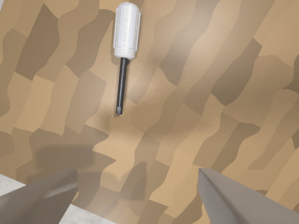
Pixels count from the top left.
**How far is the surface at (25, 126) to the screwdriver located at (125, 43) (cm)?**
17.6

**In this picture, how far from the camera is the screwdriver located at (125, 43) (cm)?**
18.3

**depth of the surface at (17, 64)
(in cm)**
20.8

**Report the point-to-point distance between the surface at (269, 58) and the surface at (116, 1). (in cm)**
21.1

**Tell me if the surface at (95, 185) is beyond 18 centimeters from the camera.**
yes

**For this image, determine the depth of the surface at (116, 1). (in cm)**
19.9

